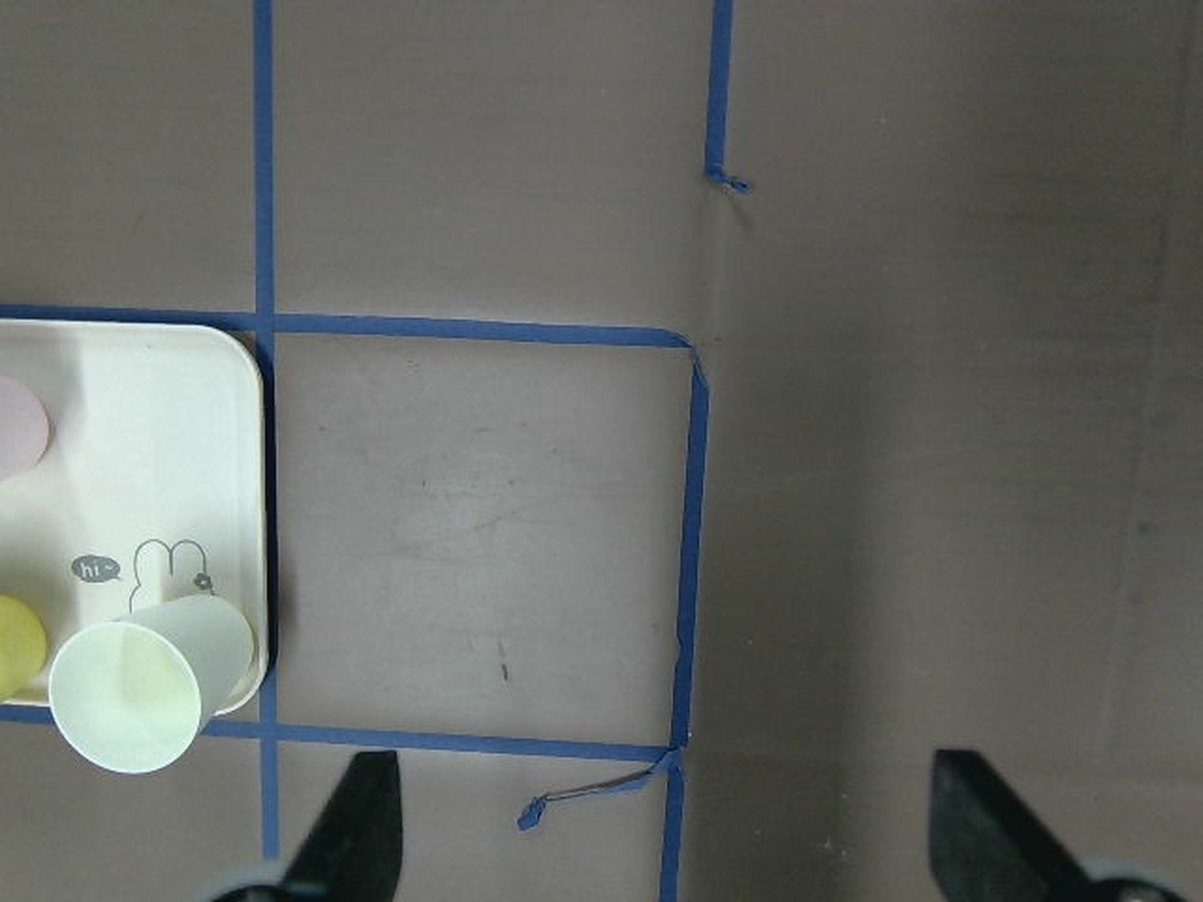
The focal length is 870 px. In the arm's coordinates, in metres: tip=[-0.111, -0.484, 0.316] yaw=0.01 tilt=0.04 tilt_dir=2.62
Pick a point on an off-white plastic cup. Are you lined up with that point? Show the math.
Off-white plastic cup: at (140, 681)
Going straight down, the gripper lands at: (653, 503)
Error right in the picture ≈ -0.284 m
Error up in the picture ≈ -0.089 m
Picture right, in the arm's axes = (cos(yaw), sin(yaw)) = (cos(0.01), sin(0.01)) = (1.000, 0.010)
Picture up, in the arm's axes = (-sin(yaw), cos(yaw)) = (-0.010, 1.000)
Move = error right × picture right + error up × picture up = -0.284 × (1.000, 0.010) + (-0.089) × (-0.010, 1.000) = (-0.283, -0.092) m
Goal = tip + move = (-0.111, -0.484) + (-0.283, -0.092) = (-0.394, -0.576) m
Length of the move = √((-0.283)² + (-0.092)²) = 0.298 m
Lined up (within 0.02 m)? 0.298 ≥ 0.02, so no
